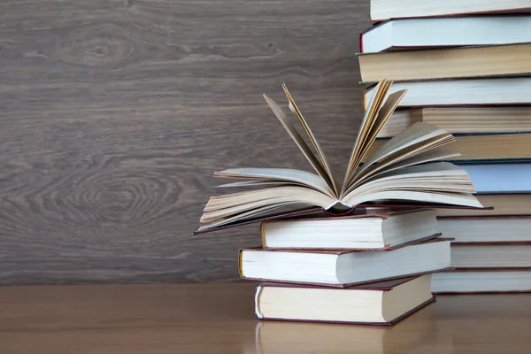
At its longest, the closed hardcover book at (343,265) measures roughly 0.200 m.
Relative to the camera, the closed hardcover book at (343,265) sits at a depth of 0.977 m.
